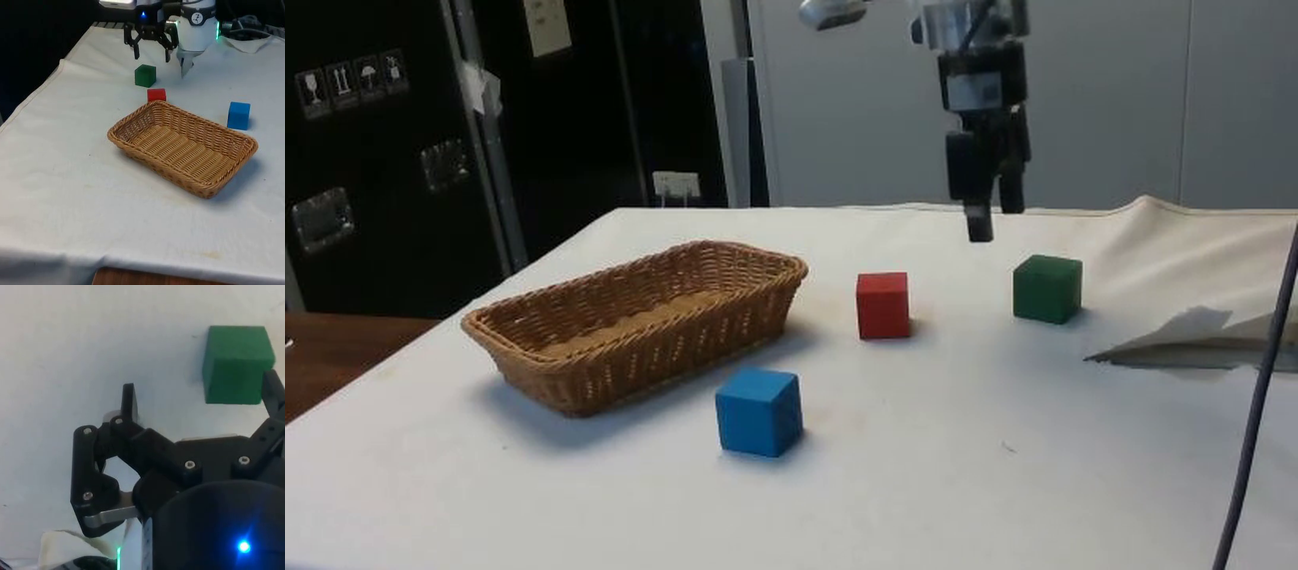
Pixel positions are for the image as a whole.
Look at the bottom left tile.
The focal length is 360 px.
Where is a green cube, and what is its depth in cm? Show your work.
Location: (237, 362)
Edge pixels: (237, 403), (239, 326)
Size in pixels = √((239 - 237)² + (403 - 326)²) = 77 px
Physical size ≈ 6.7 cm
Distance = focal length · physical size / size in pixels = 360 · 6.7 / 77 = 31.3 cm
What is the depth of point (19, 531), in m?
0.601
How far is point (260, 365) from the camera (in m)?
0.288
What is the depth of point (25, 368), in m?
0.358
